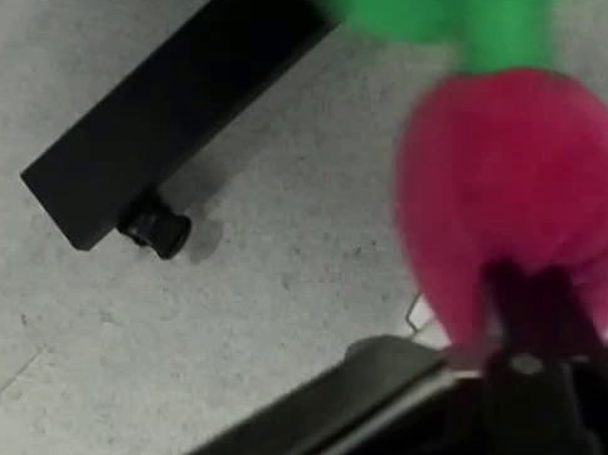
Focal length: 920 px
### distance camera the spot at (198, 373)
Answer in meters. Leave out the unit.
0.695

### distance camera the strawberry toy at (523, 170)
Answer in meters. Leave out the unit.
0.161

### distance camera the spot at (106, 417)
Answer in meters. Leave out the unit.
0.707

